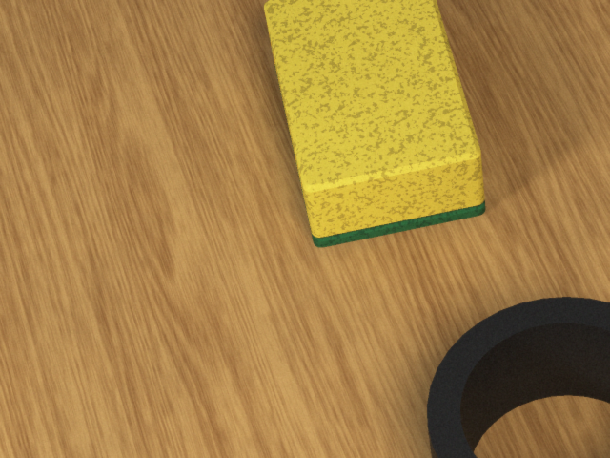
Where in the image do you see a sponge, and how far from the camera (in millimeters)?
(375, 116), 868 millimeters

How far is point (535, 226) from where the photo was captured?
0.872 metres

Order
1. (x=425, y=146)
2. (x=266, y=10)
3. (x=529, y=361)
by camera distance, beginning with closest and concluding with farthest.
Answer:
(x=529, y=361) < (x=425, y=146) < (x=266, y=10)

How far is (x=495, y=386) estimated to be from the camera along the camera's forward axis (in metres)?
0.796

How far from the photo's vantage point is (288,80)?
2.908ft

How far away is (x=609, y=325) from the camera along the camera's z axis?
30.58 inches

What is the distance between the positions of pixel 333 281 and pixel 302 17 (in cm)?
12.3

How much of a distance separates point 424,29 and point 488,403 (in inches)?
7.14

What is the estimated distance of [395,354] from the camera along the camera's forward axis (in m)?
0.839

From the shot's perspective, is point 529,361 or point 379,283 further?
point 379,283

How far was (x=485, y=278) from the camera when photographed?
85.8 cm

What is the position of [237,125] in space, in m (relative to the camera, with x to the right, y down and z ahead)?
(-0.030, -0.046, 0.928)

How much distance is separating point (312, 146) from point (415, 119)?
0.044 m

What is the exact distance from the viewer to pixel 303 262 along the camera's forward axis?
87.4 cm

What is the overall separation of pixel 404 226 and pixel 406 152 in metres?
0.037

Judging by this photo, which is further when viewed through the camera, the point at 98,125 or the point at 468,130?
the point at 98,125

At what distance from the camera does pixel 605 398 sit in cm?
81.1

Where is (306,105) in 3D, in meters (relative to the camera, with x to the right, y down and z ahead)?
(0.001, -0.052, 0.876)
